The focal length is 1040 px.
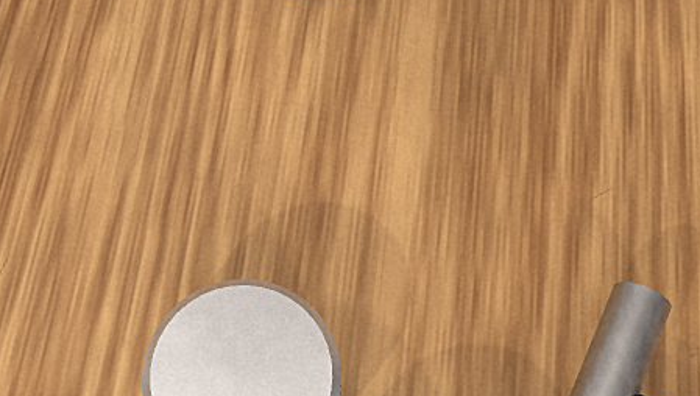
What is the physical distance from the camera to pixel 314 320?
1.485 feet

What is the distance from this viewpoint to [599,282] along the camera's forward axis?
50.2 centimetres

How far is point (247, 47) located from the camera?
53.9cm

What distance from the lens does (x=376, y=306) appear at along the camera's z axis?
49.3 cm

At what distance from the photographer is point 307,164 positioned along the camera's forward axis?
517mm

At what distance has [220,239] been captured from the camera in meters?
0.501

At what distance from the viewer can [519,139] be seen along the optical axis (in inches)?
20.77

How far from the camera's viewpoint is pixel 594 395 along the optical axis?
0.458m
